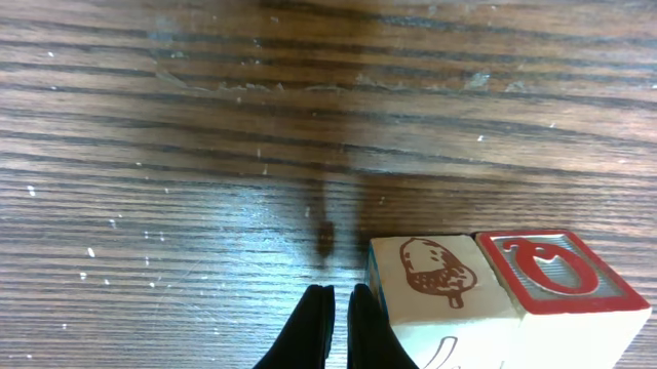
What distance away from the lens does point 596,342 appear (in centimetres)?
7.9

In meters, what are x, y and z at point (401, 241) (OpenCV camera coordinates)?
(0.021, 0.016, 0.097)

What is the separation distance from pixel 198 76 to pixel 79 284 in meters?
0.079

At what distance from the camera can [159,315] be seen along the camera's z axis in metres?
0.111

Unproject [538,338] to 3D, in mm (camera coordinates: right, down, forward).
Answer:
(49, 36, 77)

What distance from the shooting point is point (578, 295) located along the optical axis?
0.078m

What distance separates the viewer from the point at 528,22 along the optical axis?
2.77 inches

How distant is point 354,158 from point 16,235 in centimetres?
9.6

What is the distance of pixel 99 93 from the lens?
0.074 meters

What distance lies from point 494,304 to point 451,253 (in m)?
0.018

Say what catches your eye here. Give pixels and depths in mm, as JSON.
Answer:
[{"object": "acorn cube", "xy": [431, 279], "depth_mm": 84}]

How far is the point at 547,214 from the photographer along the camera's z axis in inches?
3.80

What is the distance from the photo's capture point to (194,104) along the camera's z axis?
0.076 meters

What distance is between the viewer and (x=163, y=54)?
70 mm

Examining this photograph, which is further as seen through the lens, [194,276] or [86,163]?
[194,276]

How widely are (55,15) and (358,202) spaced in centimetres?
7.8

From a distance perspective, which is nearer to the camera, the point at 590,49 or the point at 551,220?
the point at 590,49
